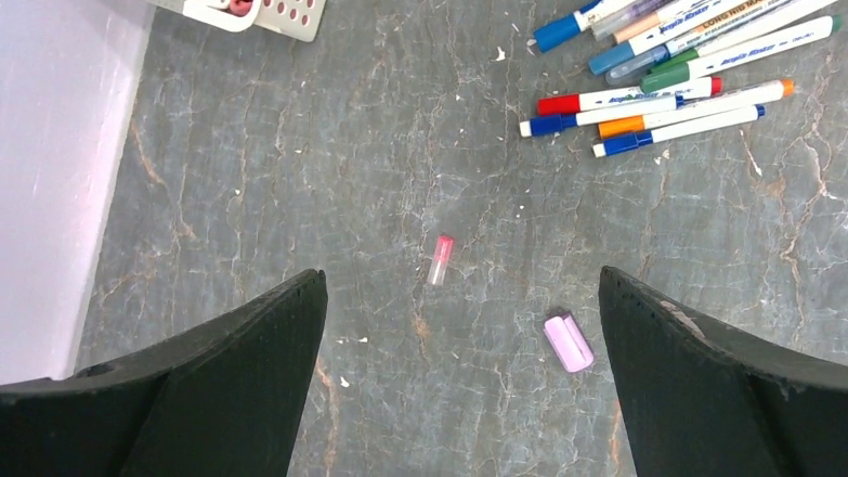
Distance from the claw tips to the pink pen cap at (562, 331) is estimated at 21.9 cm.
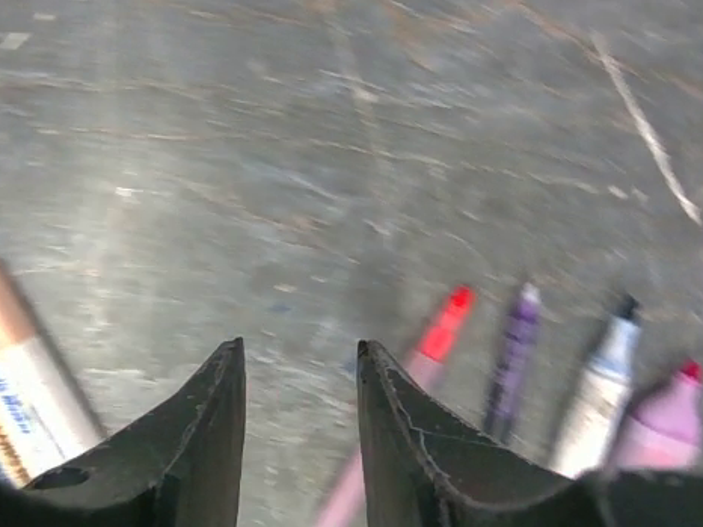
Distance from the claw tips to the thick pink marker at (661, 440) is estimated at 13.8 cm.
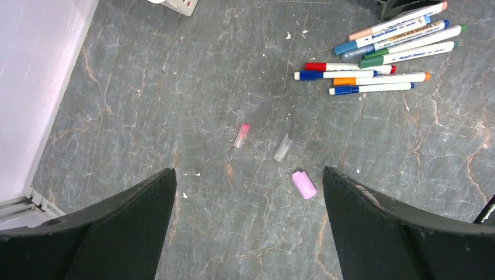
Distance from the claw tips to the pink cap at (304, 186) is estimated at 24.4 cm.
